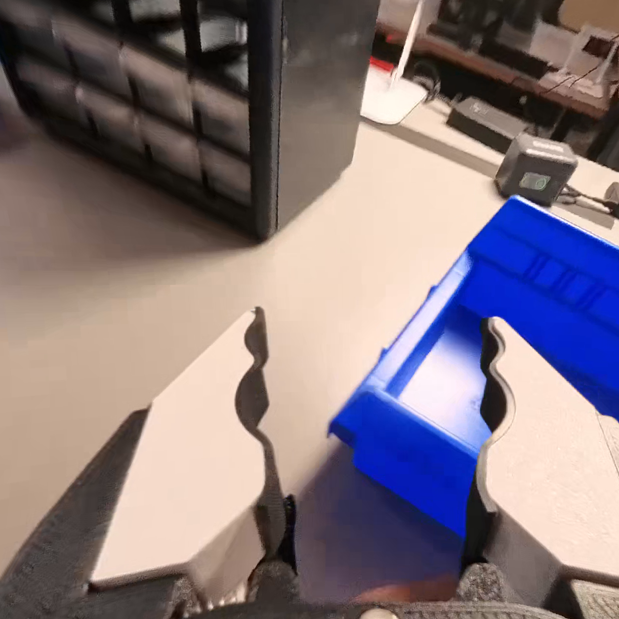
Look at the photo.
the point at 611,512 distance from viewpoint ... 5.9 cm.
sensor-to-black box near 535,174 distance ... 46.2 cm.
the point at 76,180 ↔ the point at 454,580 distance ... 43.0 cm.
which farther the point at 600,466 or the point at 369,237 ... The point at 369,237.
